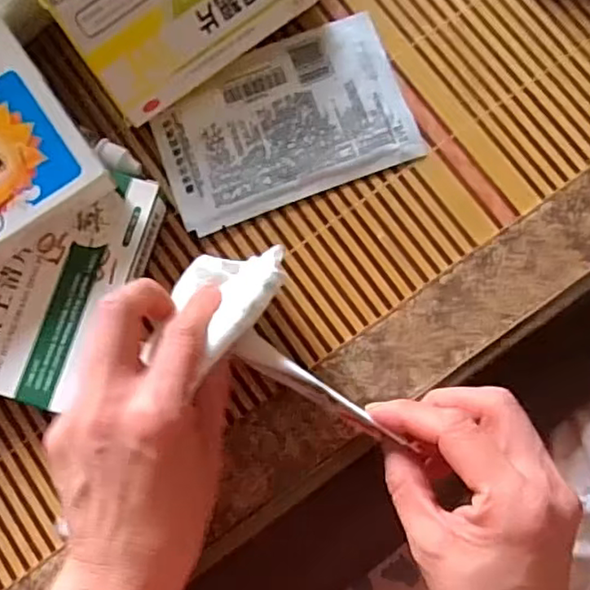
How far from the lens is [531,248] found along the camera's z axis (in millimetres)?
336

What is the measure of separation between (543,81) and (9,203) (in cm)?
29.1

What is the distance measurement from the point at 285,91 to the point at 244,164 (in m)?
0.05

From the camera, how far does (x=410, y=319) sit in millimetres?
335

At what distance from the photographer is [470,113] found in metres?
0.36

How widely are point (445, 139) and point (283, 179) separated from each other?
9.2 centimetres

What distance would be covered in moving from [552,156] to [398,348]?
0.443ft

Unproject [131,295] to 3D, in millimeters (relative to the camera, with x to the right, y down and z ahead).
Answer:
(-72, 0, 277)

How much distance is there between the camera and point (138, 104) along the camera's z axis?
1.137ft

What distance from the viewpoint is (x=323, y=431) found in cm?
32.9

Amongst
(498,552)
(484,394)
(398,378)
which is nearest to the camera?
(498,552)

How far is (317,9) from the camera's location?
368 millimetres

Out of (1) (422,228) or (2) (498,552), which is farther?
(1) (422,228)

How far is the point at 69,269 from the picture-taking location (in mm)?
329

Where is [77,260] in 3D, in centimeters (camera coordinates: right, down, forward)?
(-11.4, -1.8, 33.0)

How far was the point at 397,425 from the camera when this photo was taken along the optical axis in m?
0.28

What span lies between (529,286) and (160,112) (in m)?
0.23

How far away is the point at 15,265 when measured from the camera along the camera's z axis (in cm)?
33.0

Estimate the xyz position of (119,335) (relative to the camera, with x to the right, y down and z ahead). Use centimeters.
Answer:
(-7.5, 1.7, 26.7)

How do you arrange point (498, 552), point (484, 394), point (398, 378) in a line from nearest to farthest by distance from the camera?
point (498, 552) < point (484, 394) < point (398, 378)

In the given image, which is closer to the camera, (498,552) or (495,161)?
(498,552)

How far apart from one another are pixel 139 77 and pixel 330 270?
145mm
